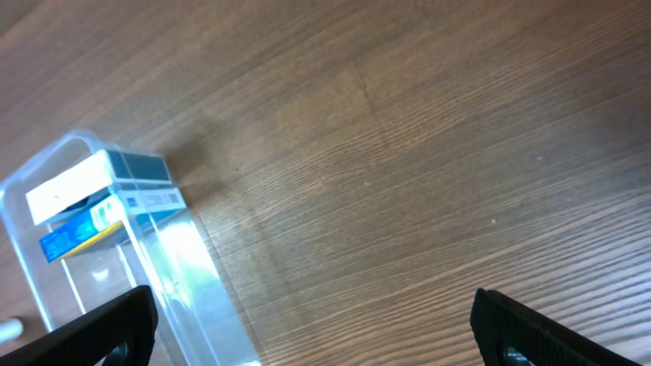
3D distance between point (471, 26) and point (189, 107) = 30.3 centimeters
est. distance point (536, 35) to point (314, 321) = 34.4 centimeters
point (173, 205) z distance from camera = 35.4 centimeters
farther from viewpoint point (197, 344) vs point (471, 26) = point (197, 344)
